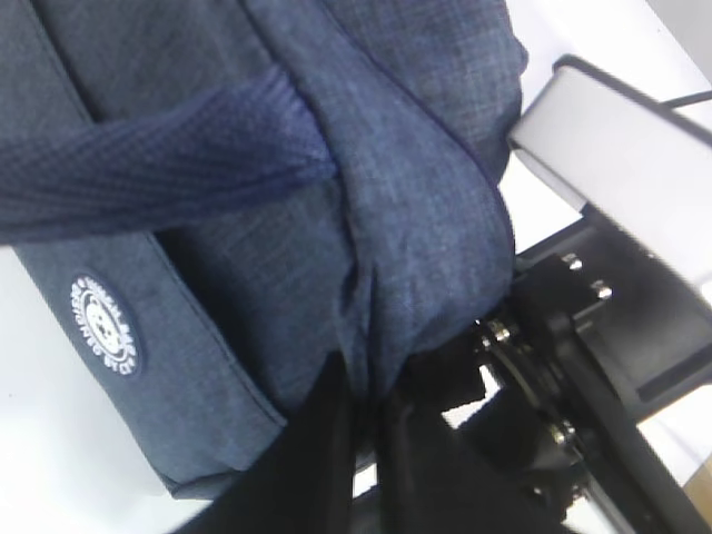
(1) does the point at column 288, row 488 sit further than 100 mm away from the lens
Answer yes or no.
Solution: no
(2) I'd like the distance from the camera to the point at column 8, row 402.
Solution: Somewhere near 218 mm.
(3) Is the point at column 165, row 515 farther from the camera than the point at column 266, row 513, or is it the other way around?
Solution: The point at column 165, row 515 is further.
(4) distance camera the point at column 560, row 39
Solution: About 485 mm from the camera.
(5) Find the distance between the point at column 102, row 472 and the camera.
Solution: Its depth is about 220 mm.
(6) What is the distance between the camera and the point at column 327, row 438?
Solution: About 83 mm from the camera.
